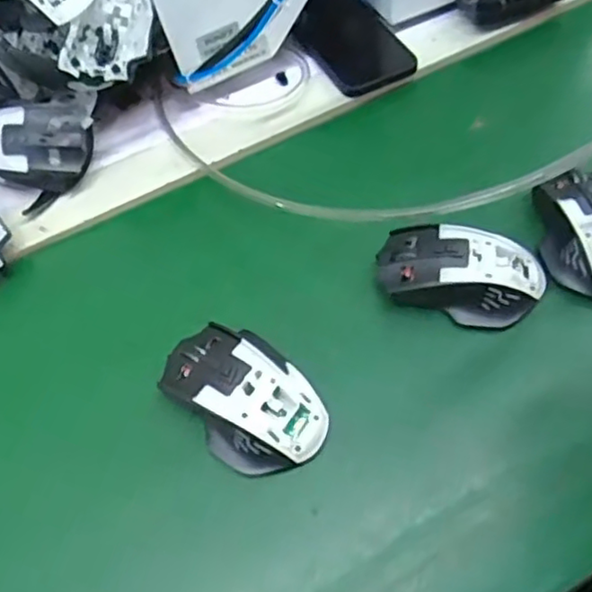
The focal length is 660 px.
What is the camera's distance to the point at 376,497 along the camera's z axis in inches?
16.54

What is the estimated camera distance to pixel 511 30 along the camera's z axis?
2.091 feet

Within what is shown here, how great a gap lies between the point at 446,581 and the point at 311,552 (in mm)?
80

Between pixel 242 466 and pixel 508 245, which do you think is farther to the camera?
pixel 508 245

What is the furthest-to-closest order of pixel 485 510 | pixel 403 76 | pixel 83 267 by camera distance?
1. pixel 403 76
2. pixel 83 267
3. pixel 485 510

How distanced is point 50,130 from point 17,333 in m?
0.164

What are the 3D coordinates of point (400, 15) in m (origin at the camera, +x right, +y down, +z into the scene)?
(0.104, -0.280, 0.638)

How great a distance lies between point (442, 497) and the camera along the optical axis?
16.47 inches

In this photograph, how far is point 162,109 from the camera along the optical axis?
1.998ft

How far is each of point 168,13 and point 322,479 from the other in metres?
0.373

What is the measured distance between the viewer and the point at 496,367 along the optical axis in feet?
1.510

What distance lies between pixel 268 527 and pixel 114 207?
0.927ft

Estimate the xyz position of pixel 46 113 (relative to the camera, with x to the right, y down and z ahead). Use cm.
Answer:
(-20.2, -14.8, 52.4)

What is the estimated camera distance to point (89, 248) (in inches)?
21.07

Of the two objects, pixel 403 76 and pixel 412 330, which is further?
pixel 403 76

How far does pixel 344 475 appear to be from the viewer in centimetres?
42.8

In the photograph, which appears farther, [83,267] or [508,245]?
[83,267]

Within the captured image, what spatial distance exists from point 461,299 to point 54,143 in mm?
342

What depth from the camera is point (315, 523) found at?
0.416 meters

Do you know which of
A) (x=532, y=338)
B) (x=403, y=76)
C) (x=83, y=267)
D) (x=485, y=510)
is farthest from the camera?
(x=403, y=76)

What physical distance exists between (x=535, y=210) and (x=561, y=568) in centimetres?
24.3

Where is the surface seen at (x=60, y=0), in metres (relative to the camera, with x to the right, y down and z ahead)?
(-0.185, -0.232, 0.502)

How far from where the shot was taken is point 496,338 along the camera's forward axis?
0.469 m
